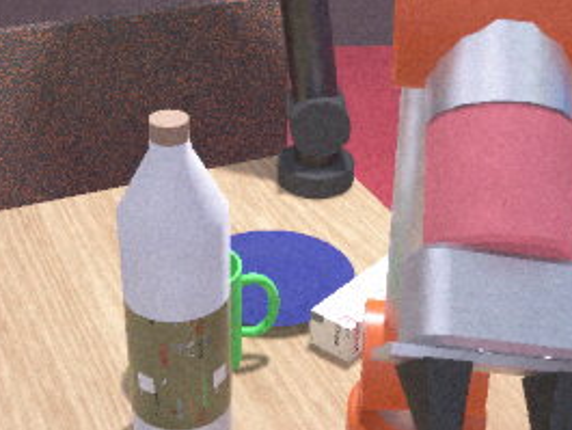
Point 398,409 farther than point 462,158 by? Answer in a sentence. -> The range offset of point 398,409 beyond point 462,158 is 40.5 centimetres.
depth of the bottle @ 175,299
Answer in a sentence. -> As far as I can tell, the bottle @ 175,299 is 80.2 centimetres from the camera.
What depth would a depth sensor at the camera report for point 303,109? Answer in a sentence. -> The camera is separated from point 303,109 by 122.7 centimetres.
